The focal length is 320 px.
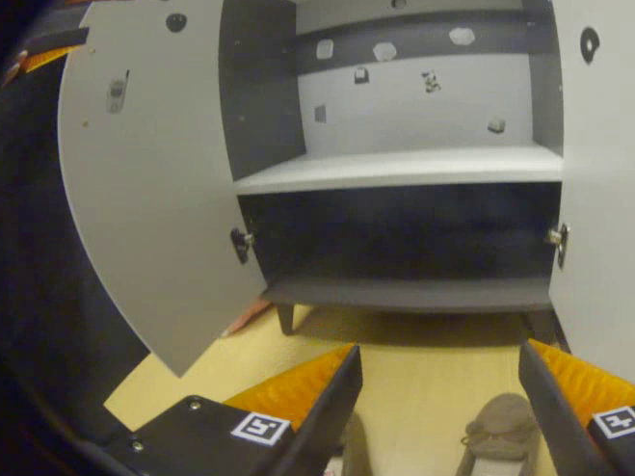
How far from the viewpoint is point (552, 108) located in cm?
32.4

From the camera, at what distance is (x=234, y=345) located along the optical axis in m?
0.603

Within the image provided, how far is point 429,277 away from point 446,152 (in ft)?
0.793

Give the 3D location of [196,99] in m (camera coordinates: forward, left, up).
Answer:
(0.391, 0.198, 0.212)

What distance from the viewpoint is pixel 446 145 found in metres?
0.566

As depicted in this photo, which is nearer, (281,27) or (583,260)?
(583,260)

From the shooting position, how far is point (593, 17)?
11.8 cm

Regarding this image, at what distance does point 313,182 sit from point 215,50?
0.994 ft

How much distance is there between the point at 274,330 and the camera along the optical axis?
0.615m

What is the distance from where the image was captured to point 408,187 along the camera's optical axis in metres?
0.617

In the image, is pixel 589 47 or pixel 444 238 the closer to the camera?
pixel 589 47

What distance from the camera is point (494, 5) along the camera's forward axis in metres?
0.372

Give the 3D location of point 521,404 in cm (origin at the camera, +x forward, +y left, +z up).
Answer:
(28.4, -23.4, -25.7)

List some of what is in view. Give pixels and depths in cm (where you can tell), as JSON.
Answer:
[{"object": "shoe cabinet", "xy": [396, 167]}, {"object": "yellow floor", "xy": [415, 350], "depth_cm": 46.8}]

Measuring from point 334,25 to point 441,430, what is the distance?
85.6 cm

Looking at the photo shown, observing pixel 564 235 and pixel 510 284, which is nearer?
pixel 564 235

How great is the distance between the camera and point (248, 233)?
1.661 ft

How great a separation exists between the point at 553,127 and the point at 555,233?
0.203 meters
